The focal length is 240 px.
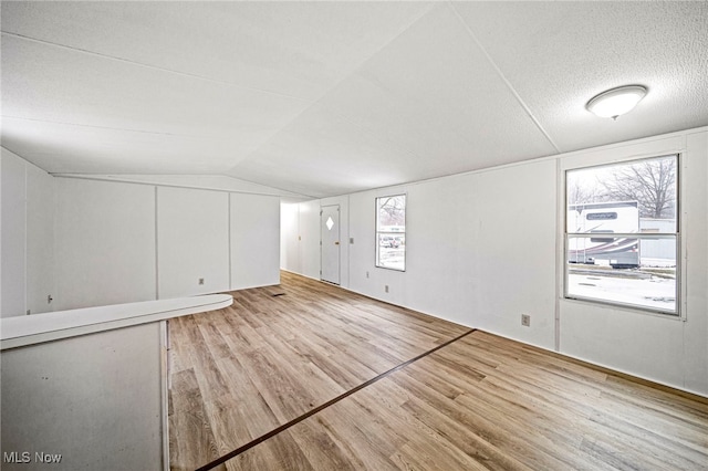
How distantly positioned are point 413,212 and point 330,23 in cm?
335

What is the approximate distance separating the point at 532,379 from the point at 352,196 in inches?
171

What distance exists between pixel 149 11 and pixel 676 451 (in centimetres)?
370

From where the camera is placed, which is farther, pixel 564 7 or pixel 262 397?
pixel 262 397

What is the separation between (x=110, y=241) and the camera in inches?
166

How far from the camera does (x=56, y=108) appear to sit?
5.77ft

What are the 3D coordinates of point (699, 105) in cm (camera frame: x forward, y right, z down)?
(172, 244, -92)

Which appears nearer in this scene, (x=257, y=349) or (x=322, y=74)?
(x=322, y=74)

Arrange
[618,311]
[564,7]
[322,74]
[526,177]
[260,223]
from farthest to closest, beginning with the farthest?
[260,223]
[526,177]
[618,311]
[322,74]
[564,7]

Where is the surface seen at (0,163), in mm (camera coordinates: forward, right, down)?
(2340, -3389, -695)

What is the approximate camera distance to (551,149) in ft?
8.61

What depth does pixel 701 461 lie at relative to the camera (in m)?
1.45

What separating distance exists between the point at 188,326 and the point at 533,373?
4.21 meters

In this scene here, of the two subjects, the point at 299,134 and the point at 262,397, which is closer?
the point at 262,397

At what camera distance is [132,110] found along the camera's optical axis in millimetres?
1898

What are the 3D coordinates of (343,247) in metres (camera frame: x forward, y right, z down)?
(5.85, -0.25, 0.28)

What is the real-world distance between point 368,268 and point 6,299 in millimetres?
4659

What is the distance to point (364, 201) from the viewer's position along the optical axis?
525 cm

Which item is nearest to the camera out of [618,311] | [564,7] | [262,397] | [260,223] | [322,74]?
[564,7]

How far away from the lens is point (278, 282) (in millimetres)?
6074

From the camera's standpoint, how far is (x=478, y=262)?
11.2ft

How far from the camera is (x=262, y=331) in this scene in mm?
3334

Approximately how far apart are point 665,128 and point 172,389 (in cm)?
474
